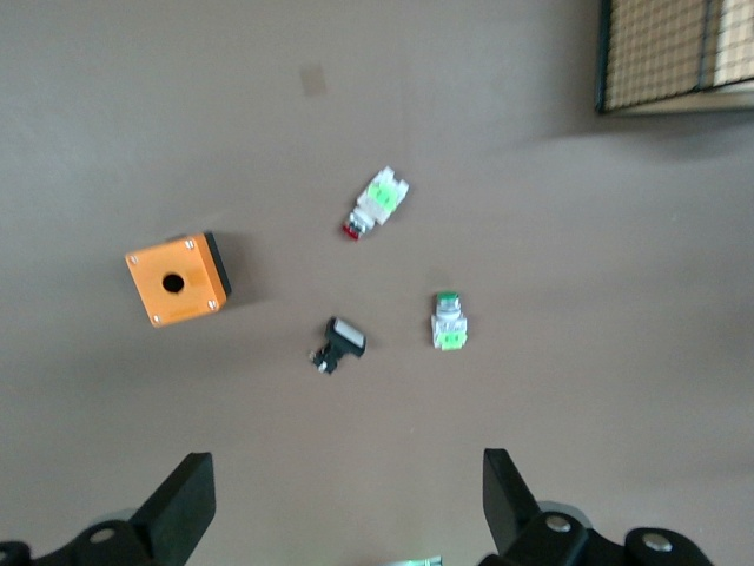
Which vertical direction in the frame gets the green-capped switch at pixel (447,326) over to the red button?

Up

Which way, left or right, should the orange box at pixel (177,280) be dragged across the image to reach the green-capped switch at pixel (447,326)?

Right

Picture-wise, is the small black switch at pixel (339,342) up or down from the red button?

Down

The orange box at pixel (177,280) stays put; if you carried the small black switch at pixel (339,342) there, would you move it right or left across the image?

Left

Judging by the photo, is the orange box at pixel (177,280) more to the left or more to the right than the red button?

Left

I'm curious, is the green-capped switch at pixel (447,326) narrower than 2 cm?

No

